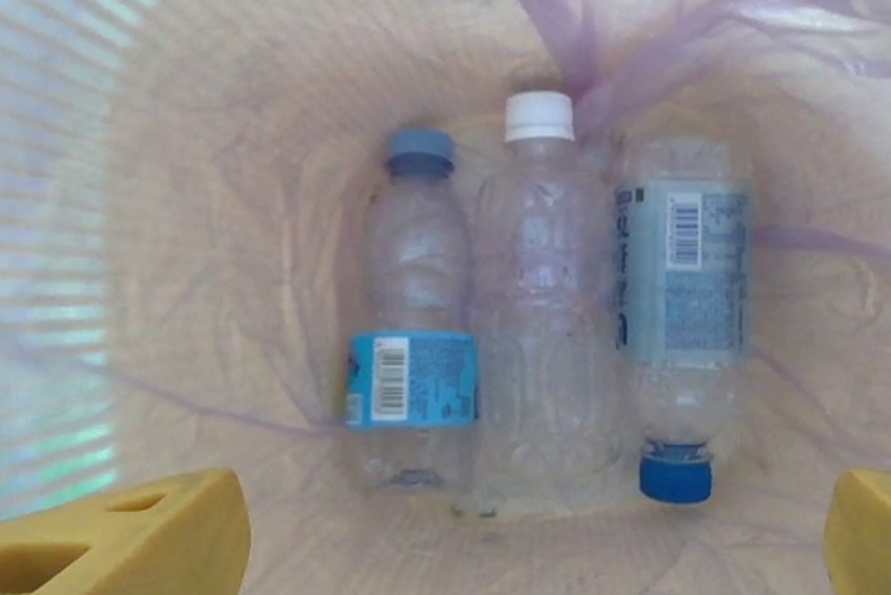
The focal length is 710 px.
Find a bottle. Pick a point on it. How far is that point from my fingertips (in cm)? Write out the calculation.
Where the fingertips would meet: pixel (535, 502), depth ≈ 9.4 cm
Bottle: pixel (412, 366), depth ≈ 28.6 cm
Ahead = object depth − fingertip depth = 28.6 − 9.4 = 19.2 cm
Right of the fingertips ≈ -4.8 cm
Down from the fingertips ≈ 1.5 cm
Straight-line distance = √(ahead² + right² + down²) = √(19.2² + (-4.8)² + 1.5²) = 19.8 cm
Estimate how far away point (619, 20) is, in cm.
24.8
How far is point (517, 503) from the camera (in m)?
0.352
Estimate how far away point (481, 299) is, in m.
0.314
